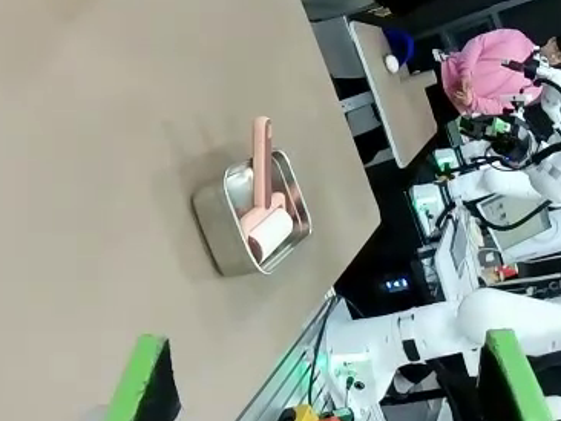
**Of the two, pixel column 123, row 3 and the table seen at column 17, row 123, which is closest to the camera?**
table seen at column 17, row 123

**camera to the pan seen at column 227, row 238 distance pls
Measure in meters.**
0.594

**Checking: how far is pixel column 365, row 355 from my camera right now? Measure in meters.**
1.073

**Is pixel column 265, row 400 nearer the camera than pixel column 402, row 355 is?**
Yes

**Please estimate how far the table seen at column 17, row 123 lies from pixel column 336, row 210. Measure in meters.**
0.659

